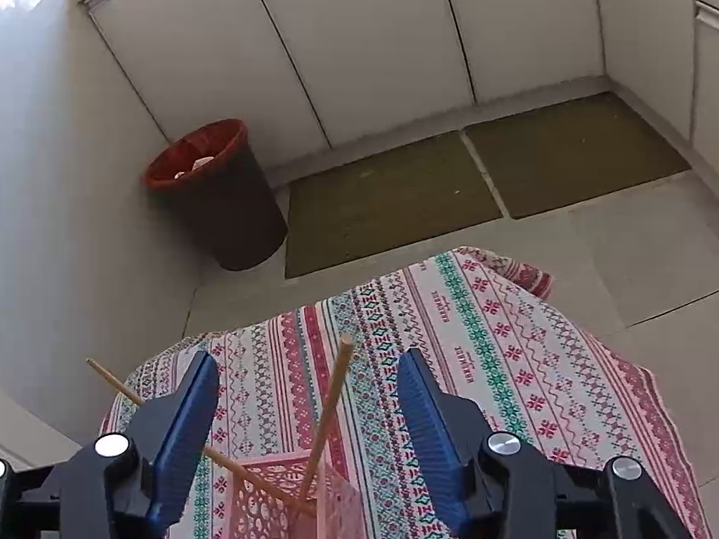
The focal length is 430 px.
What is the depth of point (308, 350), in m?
0.464
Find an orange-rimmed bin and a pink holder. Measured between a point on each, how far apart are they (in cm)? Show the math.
Orange-rimmed bin: at (220, 198), depth ~ 92.0 cm
Pink holder: at (260, 530), depth ~ 27.1 cm
Difference across the image ~ 36.0 cm
Depth difference = 92.0 - 27.1 = 64.9 cm
Distance = sqrt(difference across the image**2 + depth difference**2) = sqrt(36.0**2 + 64.9**2) = 74.2 cm
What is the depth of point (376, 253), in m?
0.921
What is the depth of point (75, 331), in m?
0.670
